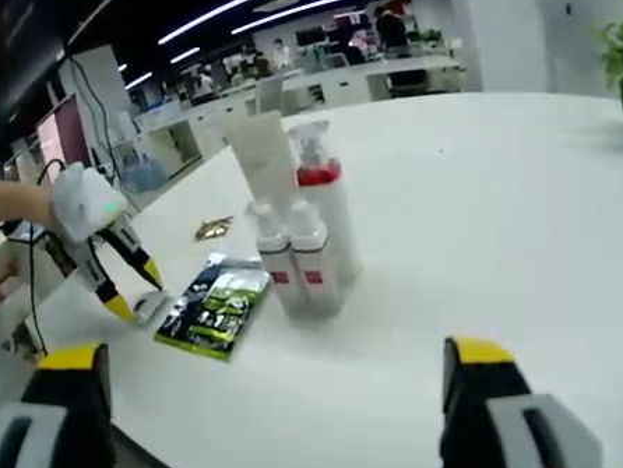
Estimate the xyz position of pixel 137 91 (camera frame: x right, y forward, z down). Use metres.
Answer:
(-3.159, 4.241, -2.624)

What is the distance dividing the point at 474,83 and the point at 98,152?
2.87 meters

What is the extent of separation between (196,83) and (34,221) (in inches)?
209.45

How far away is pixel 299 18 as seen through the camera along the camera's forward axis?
14.624ft

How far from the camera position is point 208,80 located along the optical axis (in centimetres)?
447.5

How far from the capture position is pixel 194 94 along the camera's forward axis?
175.22 inches

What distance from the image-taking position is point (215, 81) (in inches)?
183.57

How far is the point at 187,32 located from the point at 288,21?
1929 mm

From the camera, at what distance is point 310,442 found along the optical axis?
0.18 meters

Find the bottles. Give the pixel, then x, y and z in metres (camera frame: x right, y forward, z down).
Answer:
(299,246), at (-0.010, 0.239, 0.010)

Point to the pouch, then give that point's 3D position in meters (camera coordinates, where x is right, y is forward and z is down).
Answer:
(208,306), at (-0.119, 0.323, 0.087)

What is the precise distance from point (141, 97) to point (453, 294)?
578.7 centimetres

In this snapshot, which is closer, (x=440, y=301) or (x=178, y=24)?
(x=440, y=301)

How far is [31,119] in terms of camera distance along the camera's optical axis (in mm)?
2829

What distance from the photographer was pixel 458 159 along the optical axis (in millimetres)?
477

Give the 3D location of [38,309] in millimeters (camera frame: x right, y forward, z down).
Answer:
(-553, 392, 174)

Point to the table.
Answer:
[502, 231]

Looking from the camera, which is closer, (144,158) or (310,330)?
(310,330)

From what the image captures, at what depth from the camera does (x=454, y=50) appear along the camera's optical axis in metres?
3.46

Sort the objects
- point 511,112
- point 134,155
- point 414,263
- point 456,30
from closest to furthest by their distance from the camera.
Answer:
1. point 414,263
2. point 511,112
3. point 134,155
4. point 456,30
